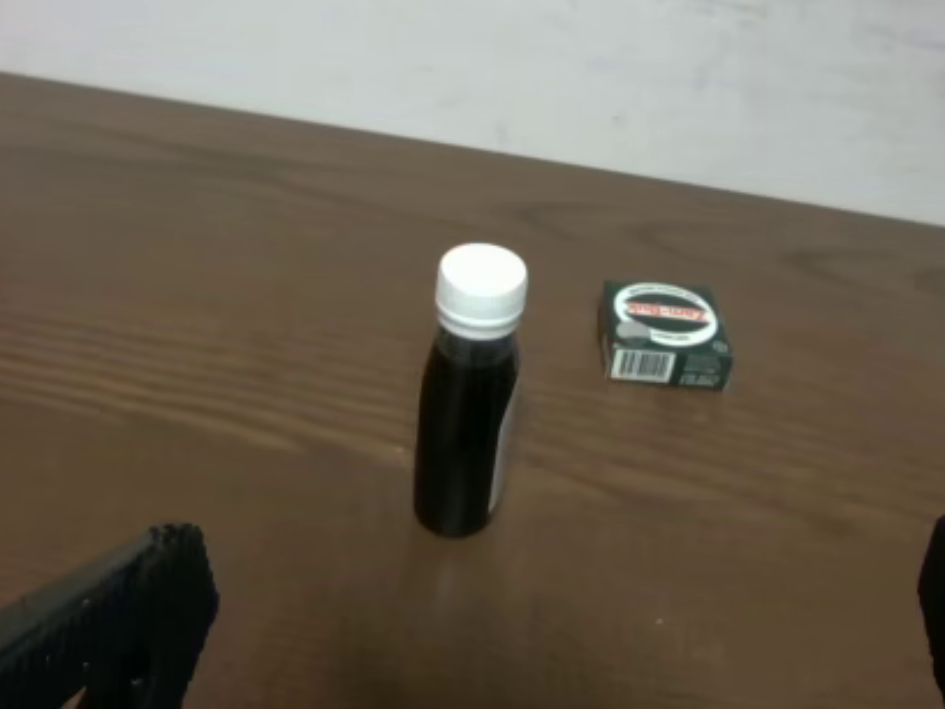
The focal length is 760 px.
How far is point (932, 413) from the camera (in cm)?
40.6
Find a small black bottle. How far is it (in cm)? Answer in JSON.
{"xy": [469, 385], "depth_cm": 25.8}
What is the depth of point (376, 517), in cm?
29.6
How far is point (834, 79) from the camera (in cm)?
55.8
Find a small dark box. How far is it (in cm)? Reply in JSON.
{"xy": [665, 341], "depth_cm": 37.9}
